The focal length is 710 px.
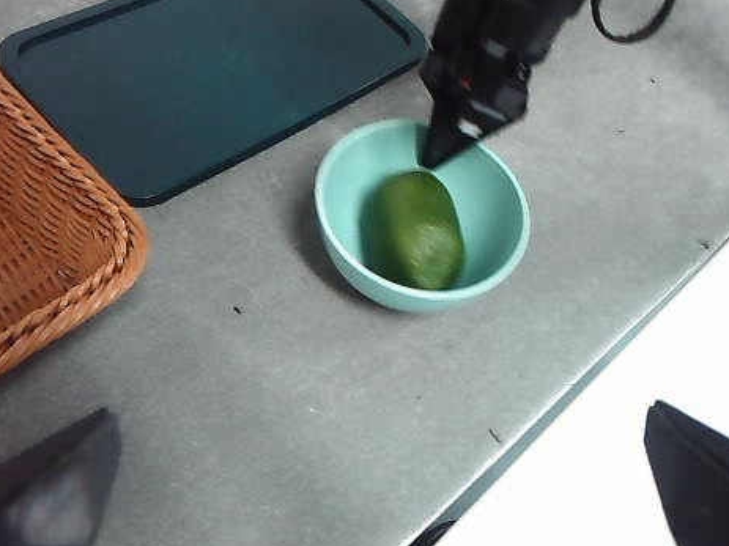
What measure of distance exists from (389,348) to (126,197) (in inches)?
7.07

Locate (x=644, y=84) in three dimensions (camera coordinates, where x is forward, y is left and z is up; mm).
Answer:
(571, -227, 153)

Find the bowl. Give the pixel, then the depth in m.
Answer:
(498, 199), 0.428 m

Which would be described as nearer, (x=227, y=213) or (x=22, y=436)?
(x=22, y=436)

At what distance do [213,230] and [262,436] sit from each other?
13.0 centimetres

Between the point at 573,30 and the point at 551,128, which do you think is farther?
the point at 573,30

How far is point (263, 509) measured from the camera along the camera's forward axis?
0.351 meters

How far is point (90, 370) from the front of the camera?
0.372 m

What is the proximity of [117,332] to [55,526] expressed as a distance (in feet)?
0.965

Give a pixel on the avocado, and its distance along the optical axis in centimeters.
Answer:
(422, 228), 39.7 centimeters

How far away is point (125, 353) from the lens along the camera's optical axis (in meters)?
0.380

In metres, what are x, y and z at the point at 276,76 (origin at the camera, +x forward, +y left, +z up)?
(0.505, 0.062, 0.140)

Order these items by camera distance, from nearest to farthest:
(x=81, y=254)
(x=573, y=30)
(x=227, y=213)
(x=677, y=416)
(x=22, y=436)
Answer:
(x=677, y=416) < (x=22, y=436) < (x=81, y=254) < (x=227, y=213) < (x=573, y=30)

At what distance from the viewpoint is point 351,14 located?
553 millimetres

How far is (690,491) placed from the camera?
0.105 m

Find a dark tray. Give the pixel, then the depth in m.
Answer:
(210, 54), 0.506 m

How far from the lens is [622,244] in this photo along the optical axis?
0.477m

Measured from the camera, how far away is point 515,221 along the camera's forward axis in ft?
1.356

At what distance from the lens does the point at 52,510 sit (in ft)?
0.339

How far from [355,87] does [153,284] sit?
209 mm
